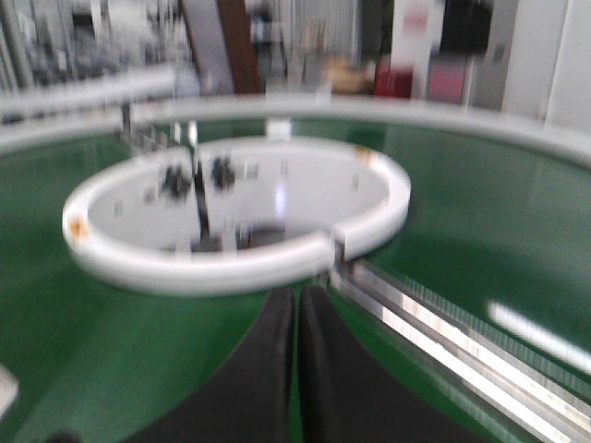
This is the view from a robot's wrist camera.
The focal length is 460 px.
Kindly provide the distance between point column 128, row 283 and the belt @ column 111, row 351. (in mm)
~133 millimeters
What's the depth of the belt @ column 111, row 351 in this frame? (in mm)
Maybe 542 millimeters.
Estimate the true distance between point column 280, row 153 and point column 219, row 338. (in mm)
The distance is about 670 millimeters.
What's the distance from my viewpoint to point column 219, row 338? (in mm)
I'd say 558 millimeters.
